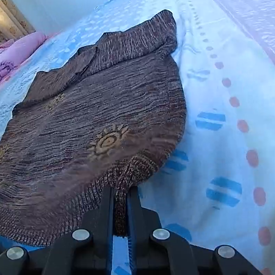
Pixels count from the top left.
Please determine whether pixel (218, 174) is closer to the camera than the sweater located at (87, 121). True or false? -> True.
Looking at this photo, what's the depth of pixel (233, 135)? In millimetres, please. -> ~182 millimetres.
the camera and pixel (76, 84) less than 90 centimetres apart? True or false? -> True.
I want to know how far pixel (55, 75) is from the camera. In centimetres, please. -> ~51.1 centimetres.
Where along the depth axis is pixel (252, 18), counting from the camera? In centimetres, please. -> ~29.7 centimetres.
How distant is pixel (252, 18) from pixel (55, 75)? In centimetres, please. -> ~47.7 centimetres.
